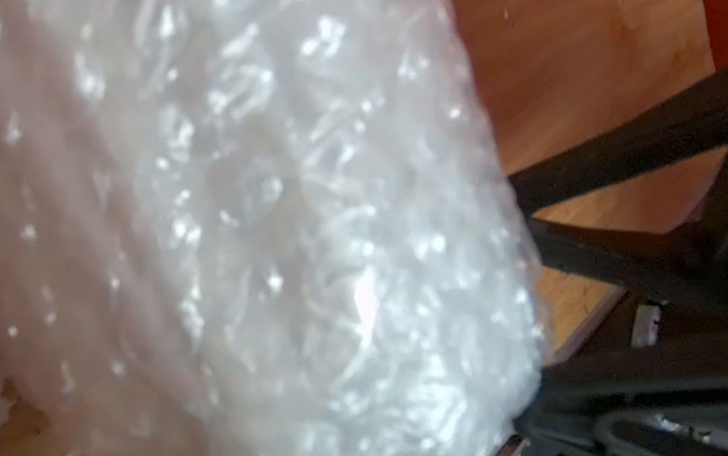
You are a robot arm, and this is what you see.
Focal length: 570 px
(1) nearer the camera? point x=275, y=112 or point x=633, y=2
1: point x=633, y=2
2: point x=275, y=112
Solution: 2
(2) So how far away from us is point x=231, y=184 in this picture?
1: 4.0 inches
2: 2.4 inches
Solution: 2
(3) Depth estimate for point x=164, y=17, please.
1: 3.6 inches
2: 2.1 inches
3: 0.7 inches
4: 1.2 inches
Solution: 2
(4) Tell me the distance from the viewpoint to point x=281, y=65.
1: 4.1 inches
2: 2.4 inches
Solution: 2
